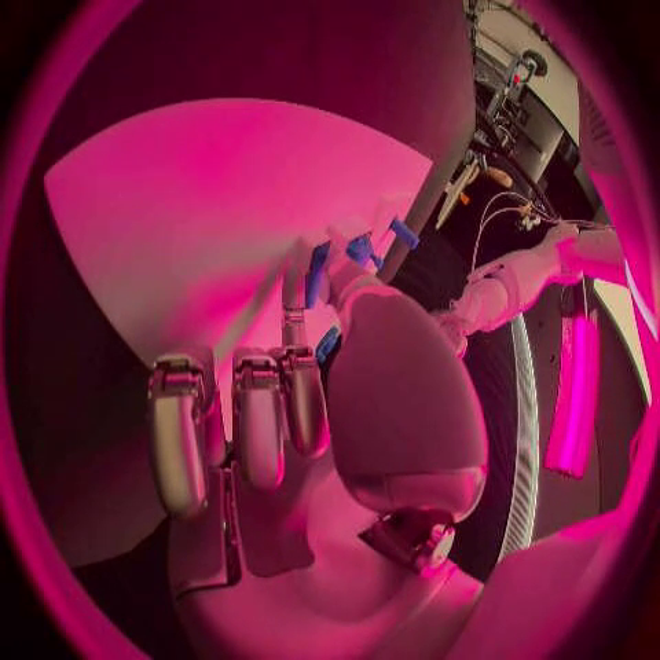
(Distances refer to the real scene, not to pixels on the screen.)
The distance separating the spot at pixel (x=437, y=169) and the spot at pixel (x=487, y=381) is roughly 1.70 metres.
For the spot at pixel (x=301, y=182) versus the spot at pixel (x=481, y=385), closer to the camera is the spot at pixel (x=301, y=182).
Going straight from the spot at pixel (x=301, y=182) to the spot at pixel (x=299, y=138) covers 0.02 metres.
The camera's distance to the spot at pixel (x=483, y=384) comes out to 1.25 metres.
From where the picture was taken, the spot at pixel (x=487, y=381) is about 1.27 metres away.
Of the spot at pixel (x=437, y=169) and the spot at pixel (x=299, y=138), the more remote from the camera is the spot at pixel (x=437, y=169).
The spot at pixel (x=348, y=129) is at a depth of 0.09 metres.
